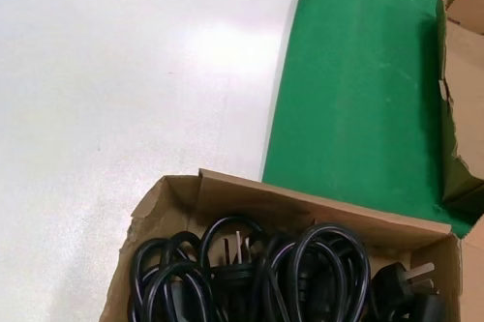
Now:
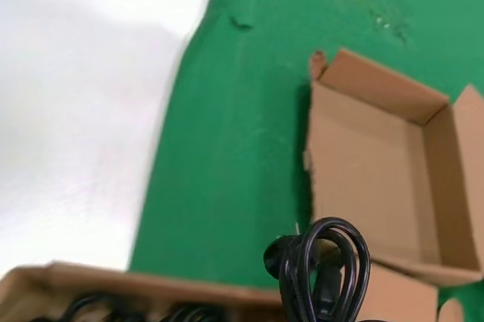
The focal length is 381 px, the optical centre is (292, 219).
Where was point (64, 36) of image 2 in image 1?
out of view
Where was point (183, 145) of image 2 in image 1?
[307, 76]
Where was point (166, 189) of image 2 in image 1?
[293, 118]
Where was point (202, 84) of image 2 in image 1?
[323, 15]
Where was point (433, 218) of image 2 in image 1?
out of view
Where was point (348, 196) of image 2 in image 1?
[480, 138]
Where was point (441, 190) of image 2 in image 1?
out of view
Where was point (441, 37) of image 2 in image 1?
out of view
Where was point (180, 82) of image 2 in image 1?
[301, 13]
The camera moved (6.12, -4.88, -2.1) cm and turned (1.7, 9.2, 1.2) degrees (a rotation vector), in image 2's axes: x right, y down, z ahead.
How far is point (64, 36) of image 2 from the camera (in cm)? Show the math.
Match in image 1: out of view, so can't triangulate
Depth ≈ 35.8 cm
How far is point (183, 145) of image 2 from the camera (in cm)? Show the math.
Match in image 1: (307, 76)
Lens distortion: small
With the camera's turn undone = (307, 76) rotated by (-1.7, -9.2, -1.2) degrees = (243, 88)
Parallax in x = 243 - 183 = 60 px
Pixels from centre = 243 - 292 = -49 px
Depth = (focal length · move right - pixels from centre · move ahead) / parallax = (381 · 6.12 - (-49) · (-2.1)) / 60 = (2331.72 - 102.9) / 60 = 2228.82 / 60 = 37.1 cm
